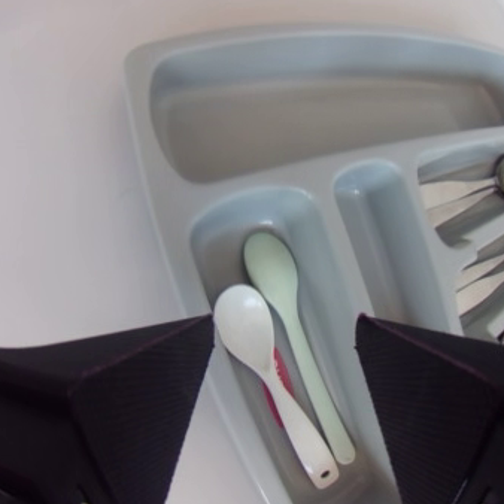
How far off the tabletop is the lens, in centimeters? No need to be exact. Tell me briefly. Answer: The camera is at 17 cm.
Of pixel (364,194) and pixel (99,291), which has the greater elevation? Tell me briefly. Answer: Pixel (364,194) is higher.
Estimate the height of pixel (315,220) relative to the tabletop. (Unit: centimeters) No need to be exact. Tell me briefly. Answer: It's 4 cm up.
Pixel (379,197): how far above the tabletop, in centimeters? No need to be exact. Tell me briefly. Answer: Its height is 3 cm.
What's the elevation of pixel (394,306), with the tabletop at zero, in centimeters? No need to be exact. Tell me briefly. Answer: It's 2 cm up.
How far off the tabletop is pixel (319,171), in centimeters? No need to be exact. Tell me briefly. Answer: It's 4 cm up.
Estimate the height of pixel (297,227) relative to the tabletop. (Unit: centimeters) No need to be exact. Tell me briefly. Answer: Its height is 3 cm.
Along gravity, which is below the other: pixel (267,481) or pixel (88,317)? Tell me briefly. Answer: It's pixel (88,317).
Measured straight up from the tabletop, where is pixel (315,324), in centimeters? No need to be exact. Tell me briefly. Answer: It's 2 cm up.
